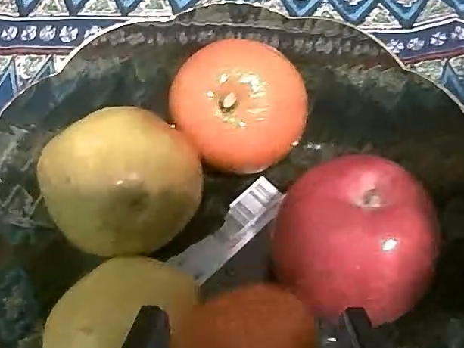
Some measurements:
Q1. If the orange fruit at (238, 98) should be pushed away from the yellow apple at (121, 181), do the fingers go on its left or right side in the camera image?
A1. Left.

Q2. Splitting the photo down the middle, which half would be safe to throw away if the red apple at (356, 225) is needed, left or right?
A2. Left.

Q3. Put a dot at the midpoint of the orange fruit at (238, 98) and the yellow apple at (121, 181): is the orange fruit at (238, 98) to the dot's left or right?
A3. Right.

